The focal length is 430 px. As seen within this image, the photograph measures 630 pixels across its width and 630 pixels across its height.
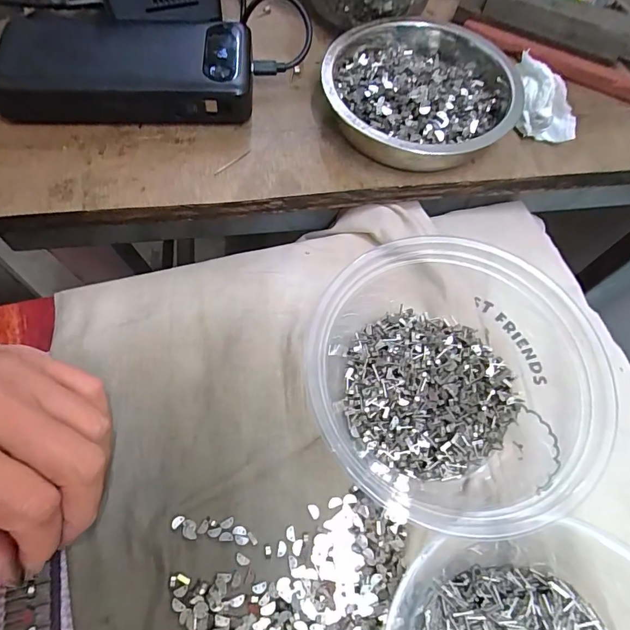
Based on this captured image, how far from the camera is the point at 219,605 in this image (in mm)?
186

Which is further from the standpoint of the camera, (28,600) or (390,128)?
(390,128)

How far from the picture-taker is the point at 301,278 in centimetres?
26.4

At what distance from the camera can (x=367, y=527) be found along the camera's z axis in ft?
0.674

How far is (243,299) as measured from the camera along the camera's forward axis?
25.6 centimetres

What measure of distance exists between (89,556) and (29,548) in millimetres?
37

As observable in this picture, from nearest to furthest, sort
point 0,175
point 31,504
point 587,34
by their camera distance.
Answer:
point 31,504, point 0,175, point 587,34

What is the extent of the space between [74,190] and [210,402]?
0.488 ft

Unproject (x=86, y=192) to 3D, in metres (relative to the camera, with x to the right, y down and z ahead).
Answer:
(-0.133, -0.071, 0.249)

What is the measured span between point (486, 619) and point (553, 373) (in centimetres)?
13.9

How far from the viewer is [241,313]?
25.0cm

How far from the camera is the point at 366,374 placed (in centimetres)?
23.3

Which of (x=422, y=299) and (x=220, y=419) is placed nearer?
(x=220, y=419)

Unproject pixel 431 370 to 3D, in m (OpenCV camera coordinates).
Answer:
(0.062, 0.030, 0.230)

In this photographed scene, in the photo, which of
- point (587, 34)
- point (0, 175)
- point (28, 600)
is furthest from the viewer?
point (587, 34)

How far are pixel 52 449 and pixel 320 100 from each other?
256mm

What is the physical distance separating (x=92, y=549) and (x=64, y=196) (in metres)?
0.190

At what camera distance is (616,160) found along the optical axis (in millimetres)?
278

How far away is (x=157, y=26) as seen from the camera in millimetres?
280

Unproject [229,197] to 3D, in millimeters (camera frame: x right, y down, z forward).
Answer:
(-50, -69, 252)

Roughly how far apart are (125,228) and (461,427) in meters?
0.236

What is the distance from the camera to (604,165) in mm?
278
